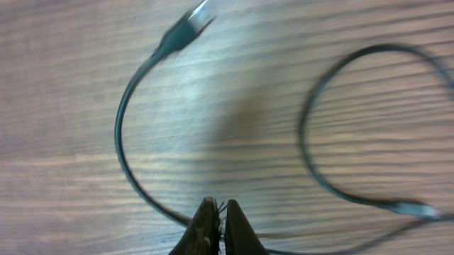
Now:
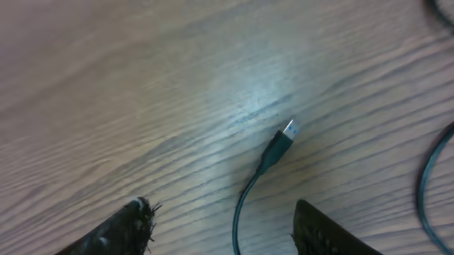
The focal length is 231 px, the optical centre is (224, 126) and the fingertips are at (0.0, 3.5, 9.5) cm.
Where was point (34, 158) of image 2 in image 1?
out of view
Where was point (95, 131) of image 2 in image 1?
out of view
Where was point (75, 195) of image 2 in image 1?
out of view
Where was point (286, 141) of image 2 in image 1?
[191, 29]
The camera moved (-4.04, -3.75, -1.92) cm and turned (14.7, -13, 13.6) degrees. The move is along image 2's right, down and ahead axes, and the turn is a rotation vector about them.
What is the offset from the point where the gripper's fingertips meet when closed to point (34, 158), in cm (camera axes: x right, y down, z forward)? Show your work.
Same point in image 1: out of view, so can't triangulate
Depth by eye: about 24.0 cm
Right of the camera: about -20.1 cm
Down from the camera: about 3.4 cm
Offset = (right, down, depth) - fingertips = (-20.1, 3.4, 24.0) - (0.0, 3.5, 9.5) = (-20.1, -0.1, 14.5) cm
Between the fingers? no
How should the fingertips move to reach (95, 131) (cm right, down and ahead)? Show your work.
Same point in image 1: out of view, so can't triangulate
Depth by eye: about 22.6 cm
Right of the camera: about -12.8 cm
Down from the camera: about 0.5 cm
Offset = (right, down, depth) - fingertips = (-12.8, 0.5, 22.6) - (0.0, 3.5, 9.5) = (-12.8, -3.0, 13.1) cm
Between the fingers? no
